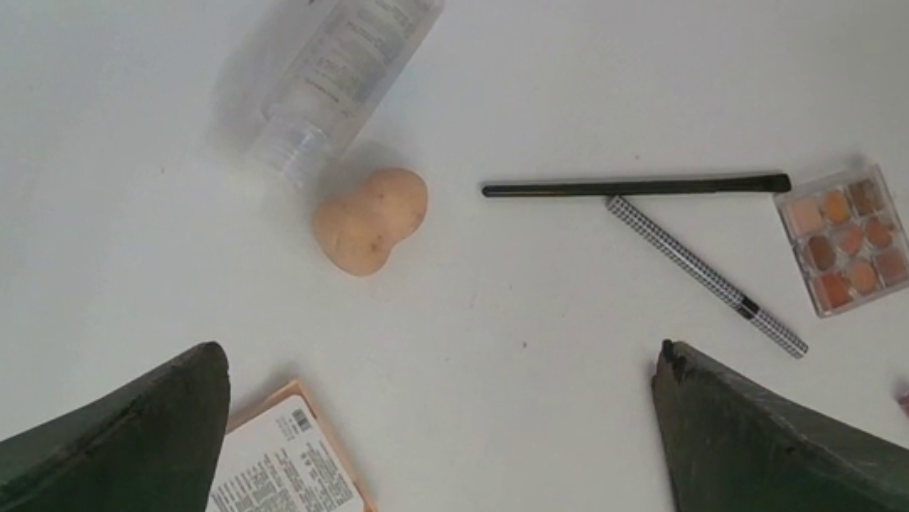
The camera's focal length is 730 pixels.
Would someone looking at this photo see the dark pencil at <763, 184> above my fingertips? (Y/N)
Y
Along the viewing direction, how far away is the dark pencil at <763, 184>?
Approximately 38.7 centimetres
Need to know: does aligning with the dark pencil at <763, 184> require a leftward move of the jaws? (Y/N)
N
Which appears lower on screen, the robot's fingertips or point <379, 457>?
Point <379, 457>
